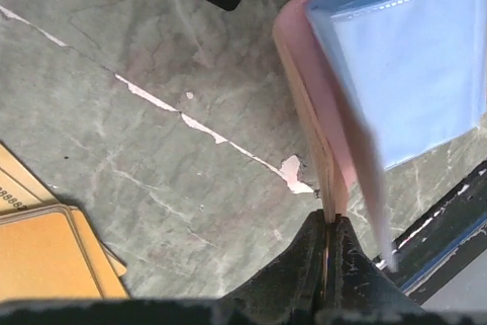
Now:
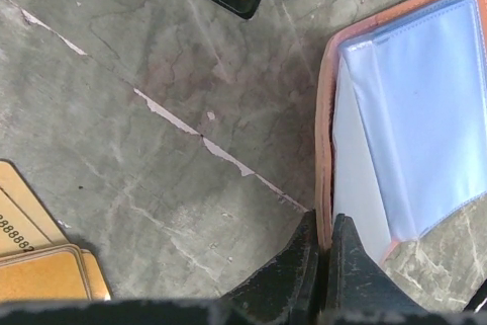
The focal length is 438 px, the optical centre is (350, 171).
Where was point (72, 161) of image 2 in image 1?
[57, 137]
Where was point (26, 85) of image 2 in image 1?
[9, 75]
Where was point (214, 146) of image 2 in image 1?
[192, 120]
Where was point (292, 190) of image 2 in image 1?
[261, 153]
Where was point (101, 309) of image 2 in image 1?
on the gripper
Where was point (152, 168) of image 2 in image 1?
[132, 140]
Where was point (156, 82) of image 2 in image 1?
[136, 68]
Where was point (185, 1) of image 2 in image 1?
out of view
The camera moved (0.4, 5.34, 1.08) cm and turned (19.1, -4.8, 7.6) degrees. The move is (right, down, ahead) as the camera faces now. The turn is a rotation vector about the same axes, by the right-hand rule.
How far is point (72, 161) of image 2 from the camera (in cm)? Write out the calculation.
Match in image 1: (57, 137)
Lens distortion: small
Corrected for the turn = (57, 137) rotated by (-19.1, 4.8, -7.6) degrees = (104, 320)
Parallax in y = 320 − 161 = 159 px
Pixels from centre = 320 − 171 = 149 px
Depth = (focal length × move down − pixels from centre × move ahead) ÷ parallax = (438 × 5.34 − 149 × 1.08) ÷ 159 = (2338.92 − 160.92) ÷ 159 = 2178 ÷ 159 = 13.7 cm
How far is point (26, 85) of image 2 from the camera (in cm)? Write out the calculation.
Match in image 1: (9, 75)
Lens distortion: too large to triangulate
Depth by eye ≈ 12.5 cm
